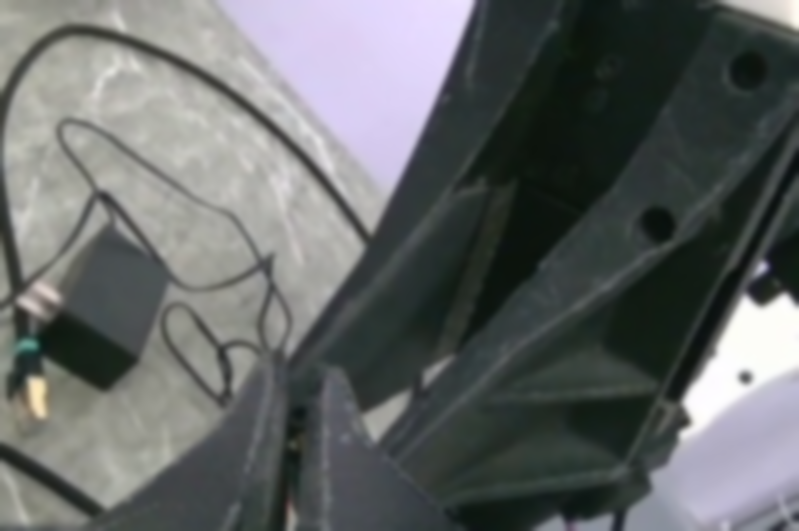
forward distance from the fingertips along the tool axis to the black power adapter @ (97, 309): 7 inches
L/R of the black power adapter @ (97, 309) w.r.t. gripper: left
